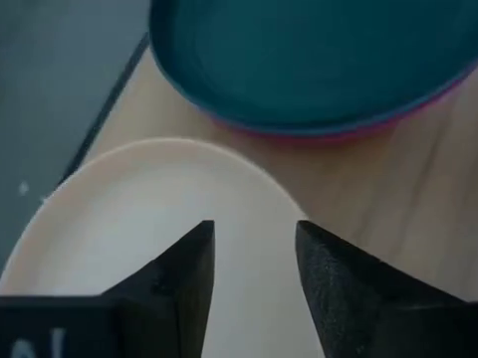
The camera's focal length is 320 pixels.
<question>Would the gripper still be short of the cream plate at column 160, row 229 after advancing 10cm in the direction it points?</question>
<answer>no</answer>
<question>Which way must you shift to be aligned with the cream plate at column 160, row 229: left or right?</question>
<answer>left</answer>
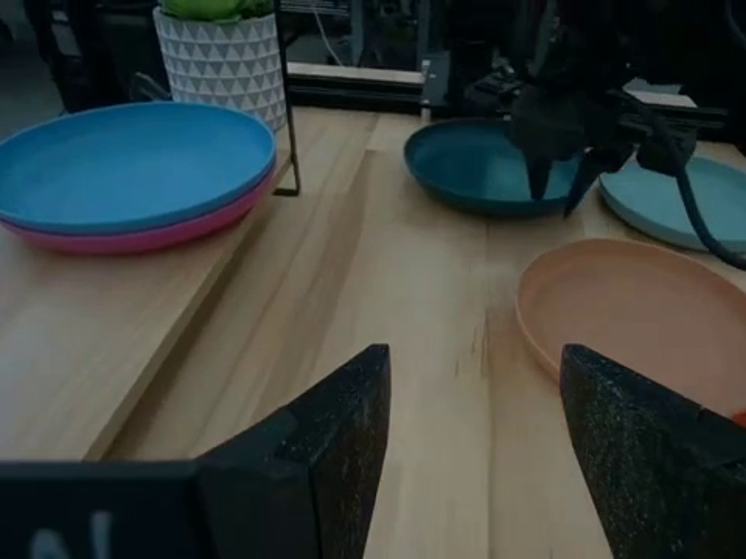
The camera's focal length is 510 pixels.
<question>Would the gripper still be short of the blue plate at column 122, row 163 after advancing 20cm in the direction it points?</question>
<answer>yes</answer>
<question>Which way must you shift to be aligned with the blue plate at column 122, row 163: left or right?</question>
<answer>left</answer>
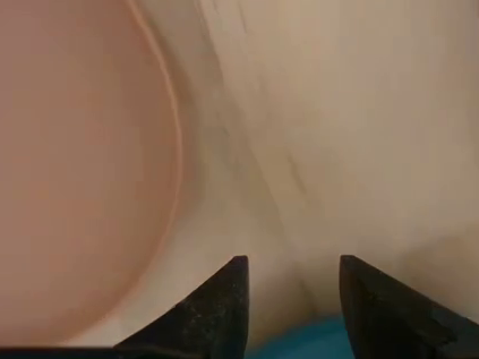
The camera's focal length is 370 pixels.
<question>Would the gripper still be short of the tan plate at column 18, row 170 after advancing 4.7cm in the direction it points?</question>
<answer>yes</answer>
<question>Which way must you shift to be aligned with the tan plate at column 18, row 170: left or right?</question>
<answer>left</answer>
